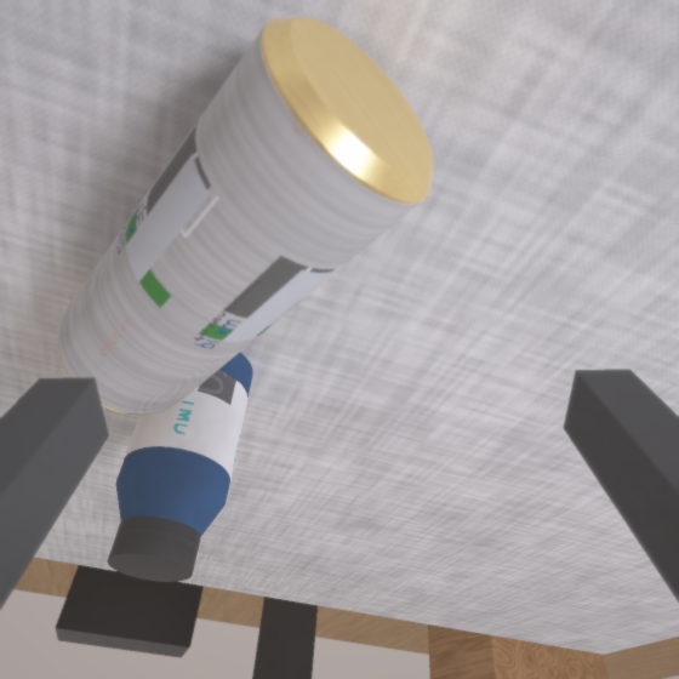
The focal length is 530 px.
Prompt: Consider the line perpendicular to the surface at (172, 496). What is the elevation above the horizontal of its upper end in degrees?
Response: 25 degrees

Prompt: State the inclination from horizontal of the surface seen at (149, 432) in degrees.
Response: 90 degrees

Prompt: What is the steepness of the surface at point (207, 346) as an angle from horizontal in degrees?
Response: 19 degrees

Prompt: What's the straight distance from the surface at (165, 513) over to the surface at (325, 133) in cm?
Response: 14.5 centimeters

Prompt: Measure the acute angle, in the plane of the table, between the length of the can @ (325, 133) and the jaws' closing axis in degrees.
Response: 49 degrees

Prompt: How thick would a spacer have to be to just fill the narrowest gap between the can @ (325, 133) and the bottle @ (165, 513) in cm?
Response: 0.4 centimeters

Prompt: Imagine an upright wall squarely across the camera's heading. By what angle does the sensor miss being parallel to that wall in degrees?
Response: 41 degrees

